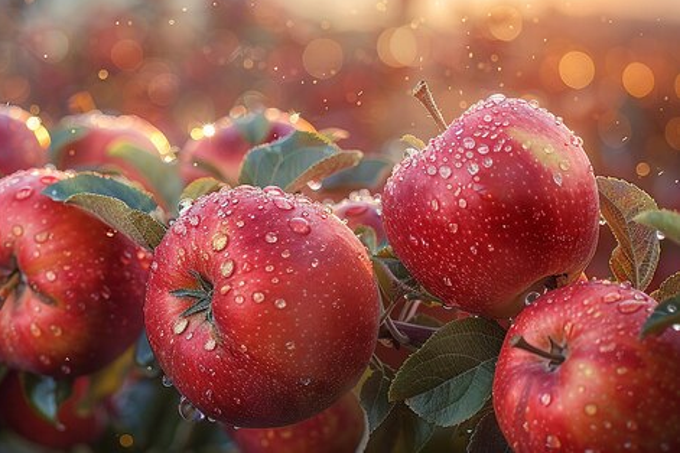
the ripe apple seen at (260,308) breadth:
75 millimeters
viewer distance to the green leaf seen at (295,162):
597 millimeters
